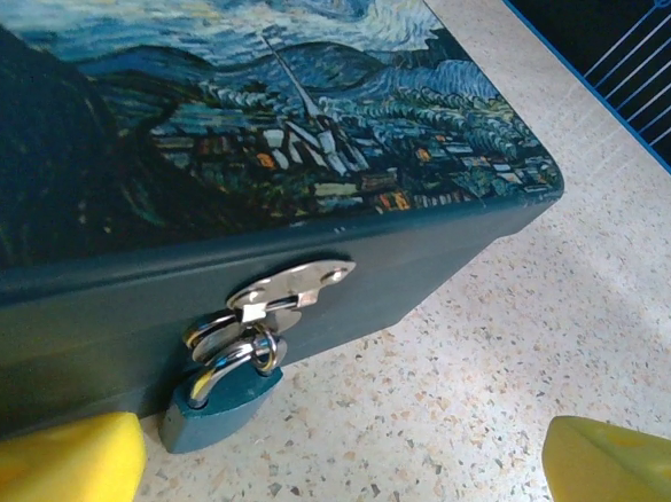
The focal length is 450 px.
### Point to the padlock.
(x=216, y=401)

